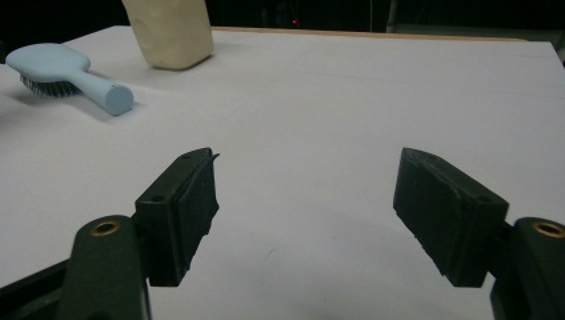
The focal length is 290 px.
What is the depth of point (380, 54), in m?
0.37
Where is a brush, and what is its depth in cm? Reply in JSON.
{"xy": [65, 74], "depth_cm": 32.6}
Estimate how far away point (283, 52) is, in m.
0.41
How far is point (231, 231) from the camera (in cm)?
16.8
